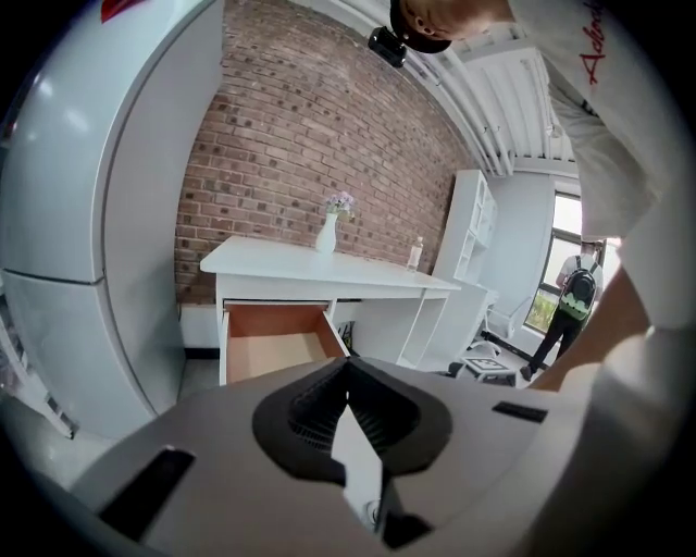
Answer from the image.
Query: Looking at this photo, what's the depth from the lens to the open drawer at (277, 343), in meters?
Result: 0.454 m
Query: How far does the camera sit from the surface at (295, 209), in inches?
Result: 33.1 in
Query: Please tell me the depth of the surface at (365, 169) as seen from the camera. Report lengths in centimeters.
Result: 97.6 cm
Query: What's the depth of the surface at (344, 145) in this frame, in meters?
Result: 0.848 m
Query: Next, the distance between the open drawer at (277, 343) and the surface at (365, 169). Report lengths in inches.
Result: 43.3 in
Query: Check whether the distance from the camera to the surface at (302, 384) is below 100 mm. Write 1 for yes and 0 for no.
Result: 1
